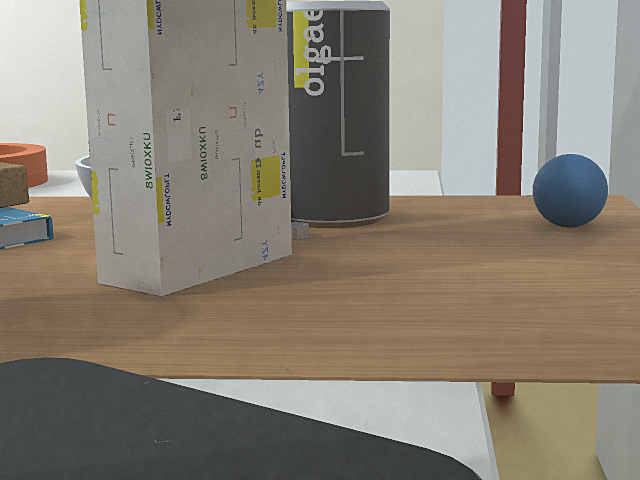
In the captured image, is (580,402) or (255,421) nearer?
(255,421)

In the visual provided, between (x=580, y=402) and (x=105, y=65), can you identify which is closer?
(x=105, y=65)

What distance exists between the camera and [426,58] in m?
1.006

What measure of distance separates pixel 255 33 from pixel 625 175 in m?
1.499

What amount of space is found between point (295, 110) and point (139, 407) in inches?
11.31

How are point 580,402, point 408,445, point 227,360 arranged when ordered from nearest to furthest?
point 408,445 < point 227,360 < point 580,402

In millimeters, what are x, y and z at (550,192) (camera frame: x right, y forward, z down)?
(122, 513, -25)

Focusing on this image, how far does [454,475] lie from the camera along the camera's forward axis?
22.2 cm

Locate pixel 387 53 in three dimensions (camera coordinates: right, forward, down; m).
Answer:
(0.037, 0.533, -0.103)

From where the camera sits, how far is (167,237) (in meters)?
0.401

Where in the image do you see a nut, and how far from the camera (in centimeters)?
(299, 231), 50.7 centimeters

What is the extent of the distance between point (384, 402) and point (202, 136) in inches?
6.57

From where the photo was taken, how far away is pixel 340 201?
52.9 centimetres

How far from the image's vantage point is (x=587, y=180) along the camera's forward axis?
50.8 centimetres

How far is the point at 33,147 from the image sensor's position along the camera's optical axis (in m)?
0.730

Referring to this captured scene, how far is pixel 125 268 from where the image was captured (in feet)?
1.353

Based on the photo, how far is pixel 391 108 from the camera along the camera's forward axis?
102.0 centimetres

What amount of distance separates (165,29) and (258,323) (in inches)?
4.86
